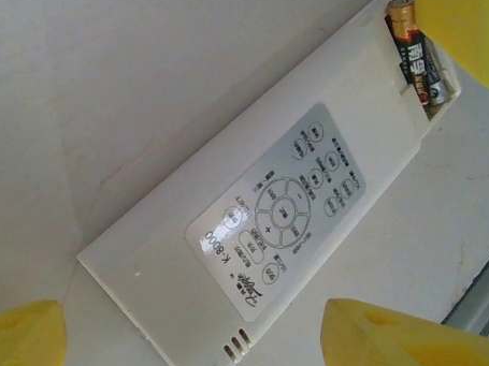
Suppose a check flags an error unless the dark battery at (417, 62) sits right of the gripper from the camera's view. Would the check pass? yes
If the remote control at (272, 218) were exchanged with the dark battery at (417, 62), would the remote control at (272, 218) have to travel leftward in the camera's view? no
